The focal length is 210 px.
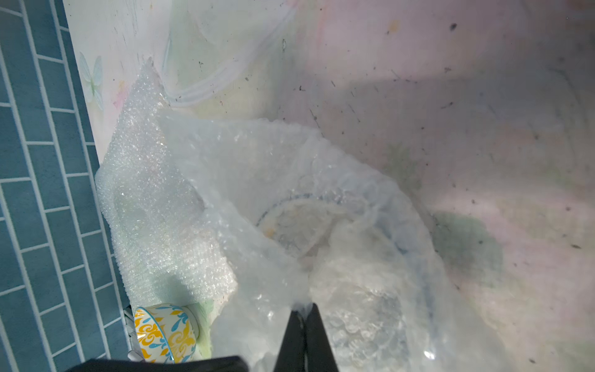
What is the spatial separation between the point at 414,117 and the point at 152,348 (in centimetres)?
45.3

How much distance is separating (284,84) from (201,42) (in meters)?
0.118

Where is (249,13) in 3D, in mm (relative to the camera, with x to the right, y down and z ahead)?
(-43, -145, 184)

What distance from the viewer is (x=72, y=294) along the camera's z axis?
1.494ft

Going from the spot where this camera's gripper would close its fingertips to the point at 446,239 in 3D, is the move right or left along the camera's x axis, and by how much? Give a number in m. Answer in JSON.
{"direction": "right", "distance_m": 0.096}

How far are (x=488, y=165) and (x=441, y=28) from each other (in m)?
0.078

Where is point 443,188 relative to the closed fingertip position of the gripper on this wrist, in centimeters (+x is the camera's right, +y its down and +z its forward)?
(9.1, -5.2, 3.7)

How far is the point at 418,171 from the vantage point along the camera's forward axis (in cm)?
13.8

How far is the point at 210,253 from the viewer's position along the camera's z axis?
10.98 inches

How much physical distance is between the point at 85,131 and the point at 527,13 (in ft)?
2.215

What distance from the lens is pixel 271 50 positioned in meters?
0.179

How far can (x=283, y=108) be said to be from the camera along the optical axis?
0.598 feet

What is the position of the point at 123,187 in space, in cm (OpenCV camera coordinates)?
(-31.8, -0.5, 37.9)

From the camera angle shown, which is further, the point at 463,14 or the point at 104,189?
the point at 104,189

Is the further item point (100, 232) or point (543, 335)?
point (100, 232)

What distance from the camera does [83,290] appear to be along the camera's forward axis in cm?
46.8

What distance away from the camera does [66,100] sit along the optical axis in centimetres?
42.6

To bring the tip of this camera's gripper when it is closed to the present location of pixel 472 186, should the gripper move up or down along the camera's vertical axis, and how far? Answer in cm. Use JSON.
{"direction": "up", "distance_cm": 5.3}

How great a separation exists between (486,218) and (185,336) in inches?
14.28

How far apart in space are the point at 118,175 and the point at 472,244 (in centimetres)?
51.2

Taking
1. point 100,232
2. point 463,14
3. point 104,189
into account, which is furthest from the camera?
point 100,232

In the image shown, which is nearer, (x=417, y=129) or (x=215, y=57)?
(x=417, y=129)

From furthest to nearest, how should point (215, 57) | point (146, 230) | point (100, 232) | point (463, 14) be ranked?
point (100, 232), point (146, 230), point (215, 57), point (463, 14)

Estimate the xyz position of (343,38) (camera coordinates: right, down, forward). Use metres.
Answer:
(0.032, -0.100, 0.147)

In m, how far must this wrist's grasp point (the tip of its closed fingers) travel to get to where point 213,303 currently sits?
0.246

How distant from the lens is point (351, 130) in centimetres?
15.5

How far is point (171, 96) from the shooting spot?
26.6 cm
